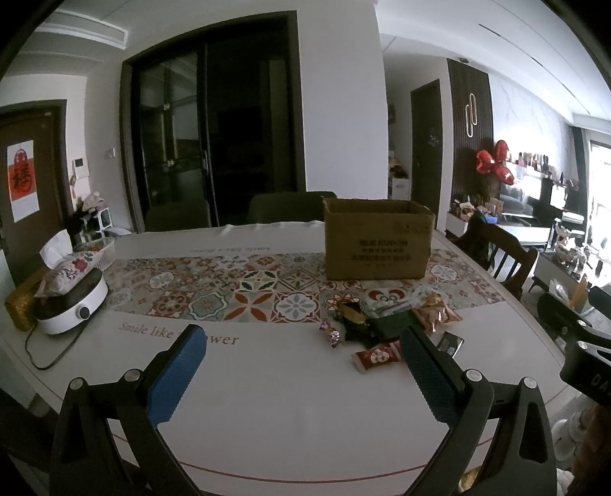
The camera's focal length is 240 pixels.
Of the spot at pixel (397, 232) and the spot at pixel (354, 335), the spot at pixel (354, 335) is lower.
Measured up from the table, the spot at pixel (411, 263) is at 4.2 cm.
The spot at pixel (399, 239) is 9.8 cm above the table.
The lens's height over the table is 26.9 cm.
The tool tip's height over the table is 18.0 cm.
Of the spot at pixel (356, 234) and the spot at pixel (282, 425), the spot at pixel (356, 234) is higher.
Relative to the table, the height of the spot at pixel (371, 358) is 1.8 cm.
